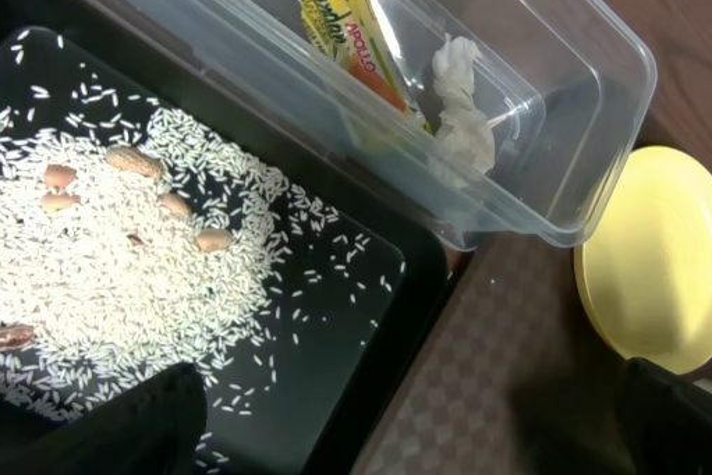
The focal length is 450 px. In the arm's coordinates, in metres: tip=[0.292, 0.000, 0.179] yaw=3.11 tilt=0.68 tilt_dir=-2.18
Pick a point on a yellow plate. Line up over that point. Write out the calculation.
Yellow plate: at (658, 259)
Going straight down, the gripper lands at: (274, 309)
Gap right in the image ≈ 0.313 m
Gap up in the image ≈ 0.035 m
Image right, in the arm's axes = (cos(yaw), sin(yaw)) = (cos(3.11), sin(3.11)) = (-1.000, 0.032)
Image up, in the arm's axes = (-sin(yaw), cos(yaw)) = (-0.032, -1.000)
Move = gap right · image right + gap up · image up = 0.313 · (-1.000, 0.032) + 0.035 · (-0.032, -1.000) = (-0.314, -0.025) m
New position = tip + move = (0.292, 0.000) + (-0.314, -0.025) = (-0.022, -0.025) m
Distance to move = √((-0.314)² + (-0.025)²) = 0.315 m
Lined up to begin with (within 0.02 m)? 0.315 ≥ 0.02, so no
